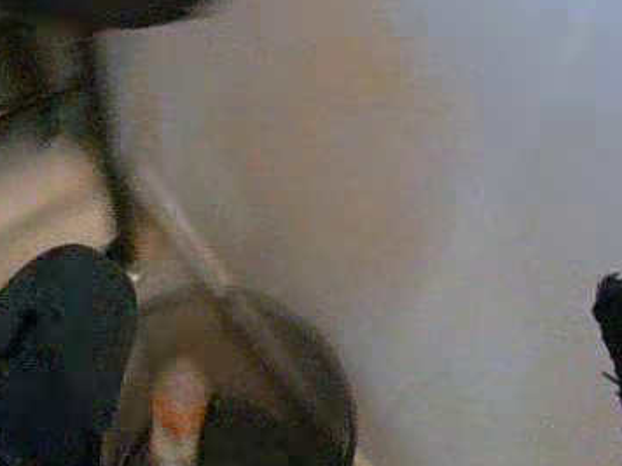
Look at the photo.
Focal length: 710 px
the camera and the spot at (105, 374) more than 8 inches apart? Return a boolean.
False
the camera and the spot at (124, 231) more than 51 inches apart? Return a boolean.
False
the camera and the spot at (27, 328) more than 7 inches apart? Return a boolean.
False
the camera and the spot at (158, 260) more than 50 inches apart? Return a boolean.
False
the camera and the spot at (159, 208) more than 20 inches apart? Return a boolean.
True
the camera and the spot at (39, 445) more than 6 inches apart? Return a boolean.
False
